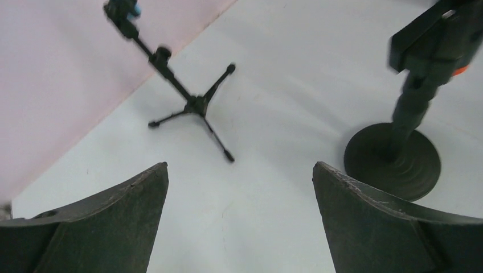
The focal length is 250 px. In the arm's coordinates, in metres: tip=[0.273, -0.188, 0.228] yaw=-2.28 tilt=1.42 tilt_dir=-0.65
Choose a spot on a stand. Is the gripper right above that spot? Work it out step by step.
Stand: at (391, 157)
Where the gripper would land: (299, 229)
Offset right in the picture ≈ 0.127 m
Offset up in the picture ≈ 0.073 m
Picture right, in the arm's axes = (cos(yaw), sin(yaw)) = (cos(-2.28), sin(-2.28)) = (-0.651, -0.759)
Picture up, in the arm's axes = (-sin(yaw), cos(yaw)) = (0.759, -0.651)
Move = offset right × picture right + offset up × picture up = 0.127 × (-0.651, -0.759) + 0.073 × (0.759, -0.651) = (-0.027, -0.144) m
Goal = tip + move = (0.273, -0.188) + (-0.027, -0.144) = (0.246, -0.332) m
Length of the move = √((-0.027)² + (-0.144)²) = 0.147 m
Lined up (within 0.02 m)? 0.147 ≥ 0.02, so no
